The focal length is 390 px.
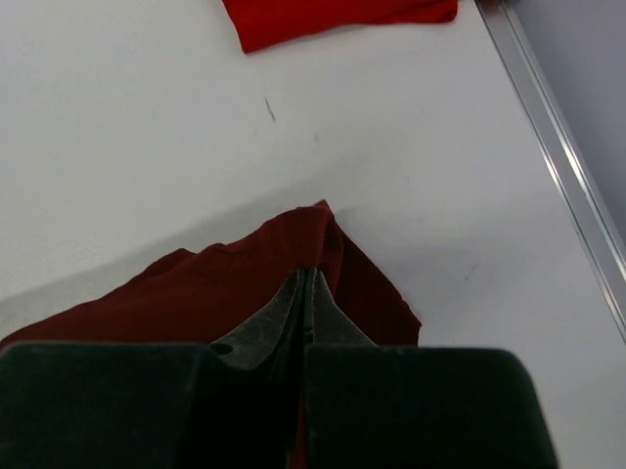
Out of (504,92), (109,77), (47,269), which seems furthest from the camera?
(504,92)

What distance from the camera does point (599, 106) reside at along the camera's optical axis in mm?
389

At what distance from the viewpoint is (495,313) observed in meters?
0.342

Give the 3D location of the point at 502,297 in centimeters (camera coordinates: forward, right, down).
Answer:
(34.6, 16.4, 5.9)

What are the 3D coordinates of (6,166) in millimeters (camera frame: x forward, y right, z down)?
(299, -248, -52)

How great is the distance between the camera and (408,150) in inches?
14.04

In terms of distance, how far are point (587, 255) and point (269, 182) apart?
12.44 inches

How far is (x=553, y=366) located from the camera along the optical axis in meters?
0.342

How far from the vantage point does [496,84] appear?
0.386 m

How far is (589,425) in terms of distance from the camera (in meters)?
0.338

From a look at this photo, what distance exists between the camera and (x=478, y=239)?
0.352 meters

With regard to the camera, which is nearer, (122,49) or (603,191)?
(122,49)

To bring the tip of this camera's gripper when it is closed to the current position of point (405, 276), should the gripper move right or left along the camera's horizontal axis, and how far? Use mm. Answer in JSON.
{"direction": "right", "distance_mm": 79}

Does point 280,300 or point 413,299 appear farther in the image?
point 413,299

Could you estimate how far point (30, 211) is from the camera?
29.6 centimetres

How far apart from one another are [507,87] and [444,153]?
0.107 meters

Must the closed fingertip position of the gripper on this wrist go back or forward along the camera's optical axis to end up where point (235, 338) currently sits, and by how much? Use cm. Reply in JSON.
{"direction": "back", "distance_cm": 6.6}

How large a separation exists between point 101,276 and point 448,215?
0.296 metres

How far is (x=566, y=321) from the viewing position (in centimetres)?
35.2

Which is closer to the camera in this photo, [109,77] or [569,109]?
[109,77]

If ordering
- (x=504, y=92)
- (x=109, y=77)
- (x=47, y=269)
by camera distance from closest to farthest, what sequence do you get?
1. (x=47, y=269)
2. (x=109, y=77)
3. (x=504, y=92)

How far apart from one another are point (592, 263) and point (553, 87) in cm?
19.9

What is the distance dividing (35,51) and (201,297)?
0.837 feet

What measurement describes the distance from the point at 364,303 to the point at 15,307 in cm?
26.5

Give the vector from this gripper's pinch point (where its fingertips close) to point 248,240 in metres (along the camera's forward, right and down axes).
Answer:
(0.155, -0.052, -0.012)

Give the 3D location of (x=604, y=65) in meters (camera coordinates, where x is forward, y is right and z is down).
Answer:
(0.372, 0.278, -0.163)

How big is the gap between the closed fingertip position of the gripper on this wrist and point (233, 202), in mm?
191
